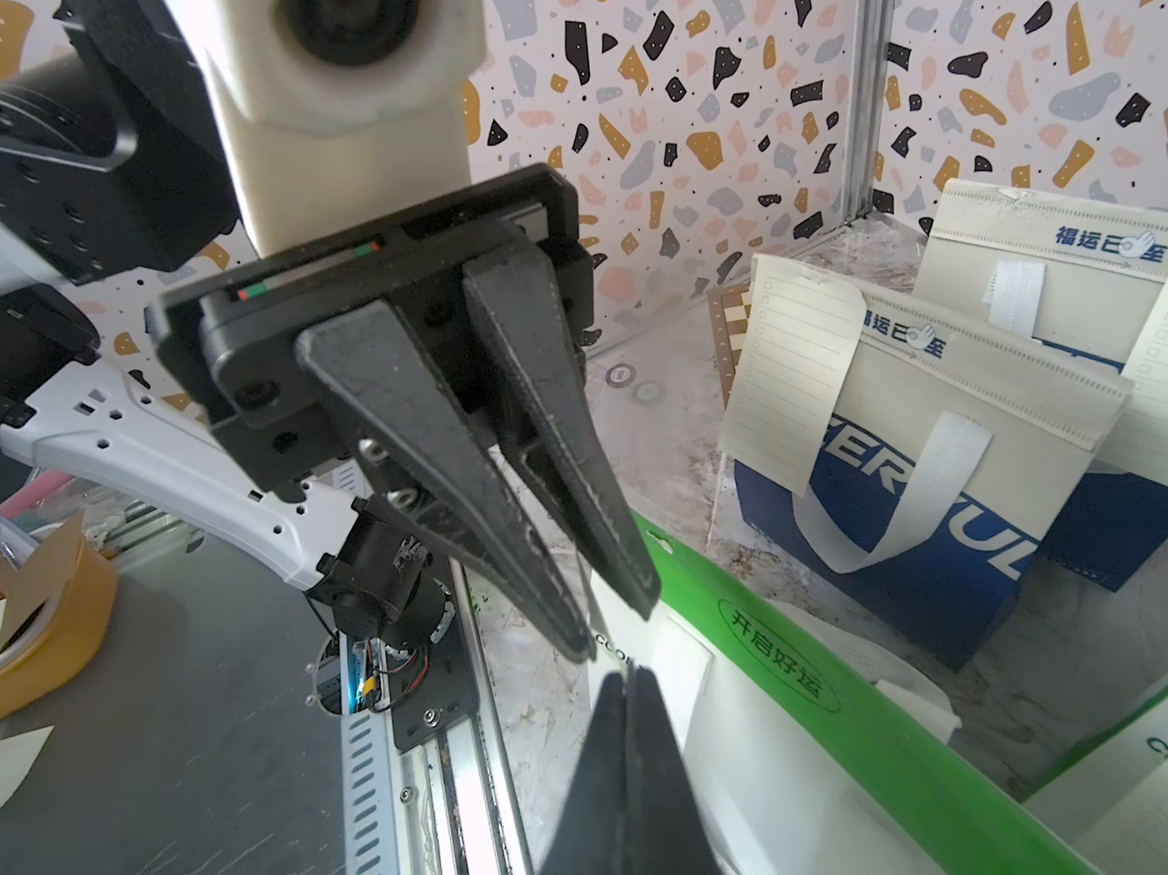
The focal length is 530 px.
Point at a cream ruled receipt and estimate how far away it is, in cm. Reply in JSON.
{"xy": [808, 303], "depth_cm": 32.4}
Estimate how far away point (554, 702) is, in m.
0.444
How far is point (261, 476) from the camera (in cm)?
13.4
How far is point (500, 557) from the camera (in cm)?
10.2
